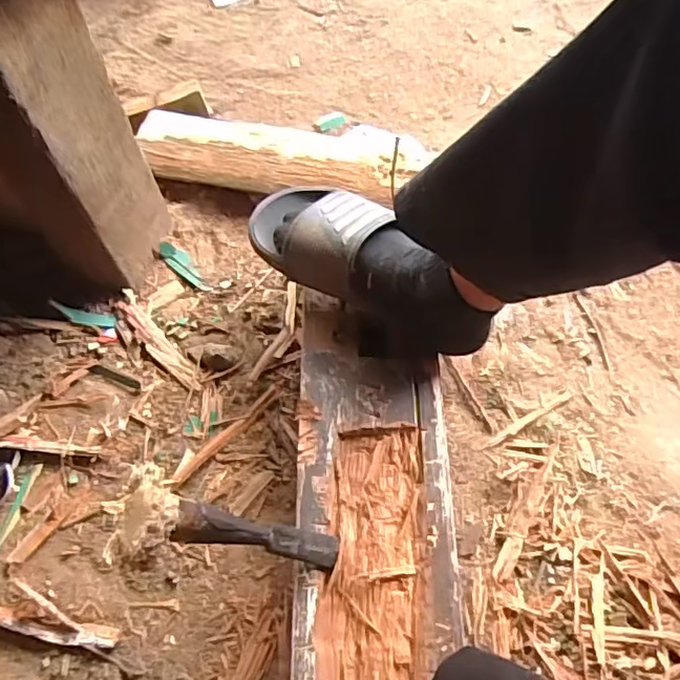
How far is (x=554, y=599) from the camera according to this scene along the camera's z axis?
1.723ft

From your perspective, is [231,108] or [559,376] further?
[231,108]

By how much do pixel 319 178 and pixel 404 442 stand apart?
366 millimetres

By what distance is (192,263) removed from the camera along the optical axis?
0.744 m

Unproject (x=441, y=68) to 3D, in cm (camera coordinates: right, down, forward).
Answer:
(15.4, -41.2, 90.6)

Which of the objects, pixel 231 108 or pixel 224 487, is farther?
pixel 231 108

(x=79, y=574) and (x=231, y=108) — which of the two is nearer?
(x=79, y=574)

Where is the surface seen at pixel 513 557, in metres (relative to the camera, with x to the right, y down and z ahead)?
(0.160, 0.201, 0.551)

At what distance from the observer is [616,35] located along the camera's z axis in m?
0.256

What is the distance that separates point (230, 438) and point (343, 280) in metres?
0.202

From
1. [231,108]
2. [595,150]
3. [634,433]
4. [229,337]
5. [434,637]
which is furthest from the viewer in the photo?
[231,108]

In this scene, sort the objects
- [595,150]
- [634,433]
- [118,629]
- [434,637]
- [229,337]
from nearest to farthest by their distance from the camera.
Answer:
[595,150] < [434,637] < [118,629] < [634,433] < [229,337]

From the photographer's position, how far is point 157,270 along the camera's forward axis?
28.99 inches

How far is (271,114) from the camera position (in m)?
0.873

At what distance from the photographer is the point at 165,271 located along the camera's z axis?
73.9 centimetres

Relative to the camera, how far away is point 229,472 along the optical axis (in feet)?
1.967

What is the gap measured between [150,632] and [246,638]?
3.37 inches

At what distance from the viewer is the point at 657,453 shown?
0.598 metres

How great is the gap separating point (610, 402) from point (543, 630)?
0.799ft

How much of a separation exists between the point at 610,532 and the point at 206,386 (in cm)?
43.2

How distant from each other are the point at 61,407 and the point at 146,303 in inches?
6.07

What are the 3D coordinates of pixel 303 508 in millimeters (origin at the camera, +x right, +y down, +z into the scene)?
(-31, 146, 518)

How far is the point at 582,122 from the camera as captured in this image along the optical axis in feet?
0.964
